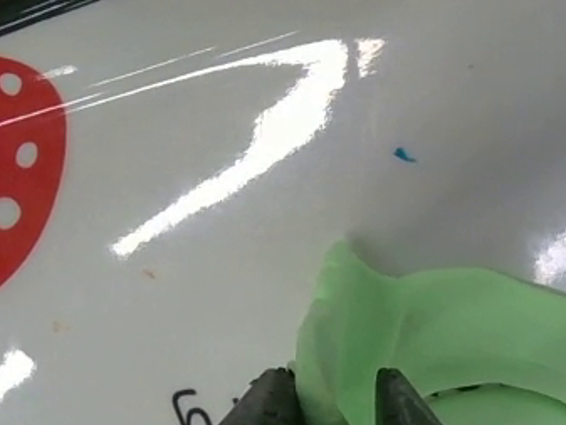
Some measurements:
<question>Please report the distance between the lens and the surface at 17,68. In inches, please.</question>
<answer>The z-distance from the camera to the surface at 17,68 is 6.7 inches.</answer>
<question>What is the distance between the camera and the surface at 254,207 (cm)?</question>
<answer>The camera sees the surface at 254,207 at a depth of 16.5 centimetres.</answer>
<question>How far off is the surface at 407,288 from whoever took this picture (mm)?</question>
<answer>From the viewpoint of this photo, the surface at 407,288 is 160 millimetres away.</answer>
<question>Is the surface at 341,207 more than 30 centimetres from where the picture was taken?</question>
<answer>No.</answer>
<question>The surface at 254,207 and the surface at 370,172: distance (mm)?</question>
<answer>The distance from the surface at 254,207 to the surface at 370,172 is 27 millimetres.</answer>
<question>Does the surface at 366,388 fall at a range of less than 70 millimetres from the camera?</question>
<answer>No.</answer>
